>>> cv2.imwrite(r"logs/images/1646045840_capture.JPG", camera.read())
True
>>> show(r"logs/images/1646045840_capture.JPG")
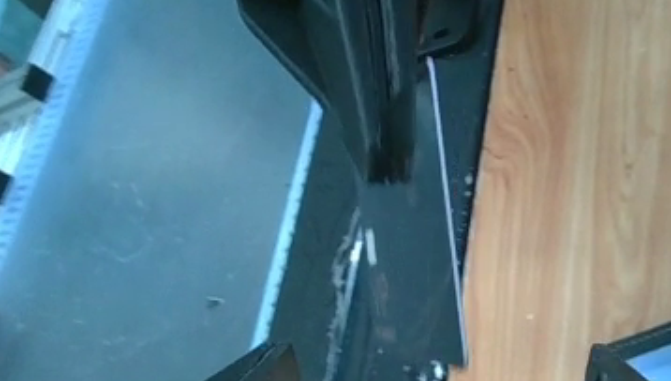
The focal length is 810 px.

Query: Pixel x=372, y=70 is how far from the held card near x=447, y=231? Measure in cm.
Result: 4.1
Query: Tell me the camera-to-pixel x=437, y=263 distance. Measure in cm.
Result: 18.9
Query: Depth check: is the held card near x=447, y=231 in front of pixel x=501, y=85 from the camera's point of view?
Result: yes
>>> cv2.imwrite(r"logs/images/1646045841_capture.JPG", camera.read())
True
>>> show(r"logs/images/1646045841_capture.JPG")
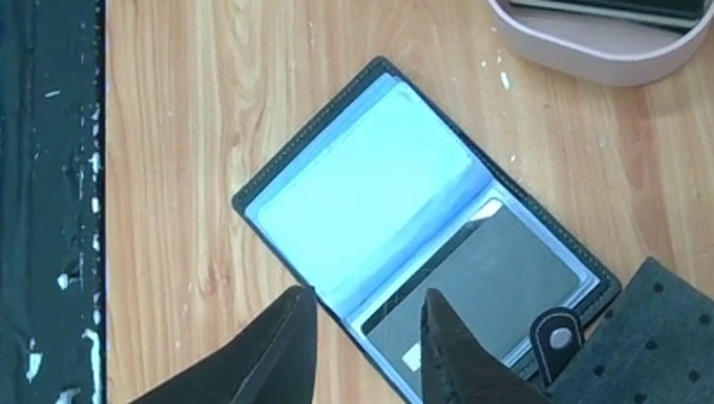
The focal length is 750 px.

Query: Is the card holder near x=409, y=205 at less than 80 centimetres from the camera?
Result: yes
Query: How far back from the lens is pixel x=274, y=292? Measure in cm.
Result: 35.9
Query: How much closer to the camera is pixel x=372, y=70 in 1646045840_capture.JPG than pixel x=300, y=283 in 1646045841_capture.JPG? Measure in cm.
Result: 17.7
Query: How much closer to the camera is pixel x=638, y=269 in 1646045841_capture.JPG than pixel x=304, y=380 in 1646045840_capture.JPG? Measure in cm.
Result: 11.1
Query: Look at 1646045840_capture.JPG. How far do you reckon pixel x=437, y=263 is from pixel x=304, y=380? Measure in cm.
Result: 23.4
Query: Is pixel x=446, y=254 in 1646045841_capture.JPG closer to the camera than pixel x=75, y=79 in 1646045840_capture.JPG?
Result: yes
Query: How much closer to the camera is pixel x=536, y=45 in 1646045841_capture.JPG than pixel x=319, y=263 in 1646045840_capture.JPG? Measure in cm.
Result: 12.5
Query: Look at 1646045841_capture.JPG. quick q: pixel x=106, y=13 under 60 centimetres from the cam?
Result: yes
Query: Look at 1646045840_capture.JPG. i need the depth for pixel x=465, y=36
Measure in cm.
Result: 45.3
